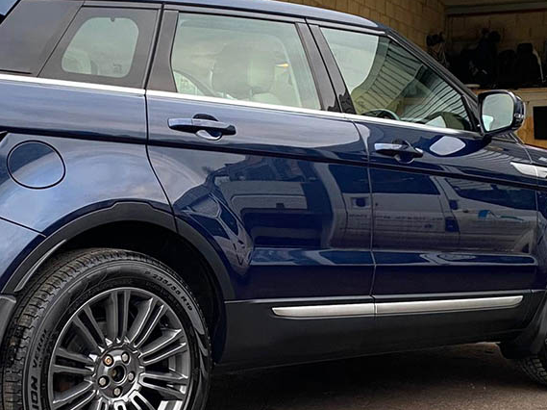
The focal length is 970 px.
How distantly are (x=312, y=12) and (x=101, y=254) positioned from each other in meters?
1.52

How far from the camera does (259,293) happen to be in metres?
3.53

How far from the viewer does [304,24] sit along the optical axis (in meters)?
4.01

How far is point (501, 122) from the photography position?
4.49 meters

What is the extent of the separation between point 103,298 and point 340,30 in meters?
1.67

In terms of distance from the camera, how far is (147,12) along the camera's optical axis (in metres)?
3.48

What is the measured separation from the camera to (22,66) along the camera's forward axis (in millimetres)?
3077

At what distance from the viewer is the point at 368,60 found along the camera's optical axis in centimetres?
422

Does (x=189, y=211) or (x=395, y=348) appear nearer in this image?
(x=189, y=211)

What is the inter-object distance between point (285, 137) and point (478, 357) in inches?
109

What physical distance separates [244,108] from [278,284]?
0.66 metres

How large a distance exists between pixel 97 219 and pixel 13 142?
36 centimetres

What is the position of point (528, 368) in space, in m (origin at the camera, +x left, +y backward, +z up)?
(-1.24, -4.90, -0.80)

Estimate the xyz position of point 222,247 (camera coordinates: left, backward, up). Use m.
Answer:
(0.18, -3.40, -0.15)

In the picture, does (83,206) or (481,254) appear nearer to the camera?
(83,206)

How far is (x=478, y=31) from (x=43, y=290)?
1952cm

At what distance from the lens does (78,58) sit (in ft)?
10.6

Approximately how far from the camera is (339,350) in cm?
390

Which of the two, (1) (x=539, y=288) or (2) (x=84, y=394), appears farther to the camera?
(1) (x=539, y=288)

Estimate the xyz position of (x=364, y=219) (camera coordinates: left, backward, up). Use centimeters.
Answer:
(-36, -388, -6)
